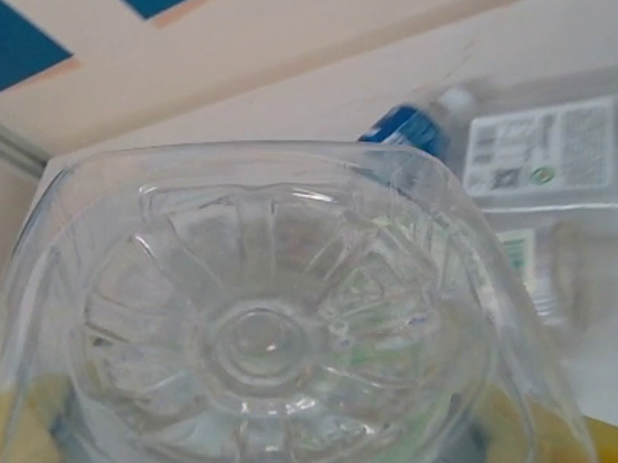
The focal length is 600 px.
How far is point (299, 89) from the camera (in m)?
0.609
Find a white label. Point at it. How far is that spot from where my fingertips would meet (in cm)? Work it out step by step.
Where the fingertips would meet: at (272, 407), depth ≈ 9.4 cm
White label: at (545, 148), depth ≈ 35.5 cm
Forward = object depth − fingertip depth = 35.5 − 9.4 = 26.1 cm
Right of the fingertips ≈ 16.7 cm
Down from the fingertips ≈ -6.0 cm
Total distance = √(forward² + right² + down²) = √(26.1² + 16.7² + (-6.0)²) = 31.6 cm
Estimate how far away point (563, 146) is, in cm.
34.8
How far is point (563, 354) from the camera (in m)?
0.342
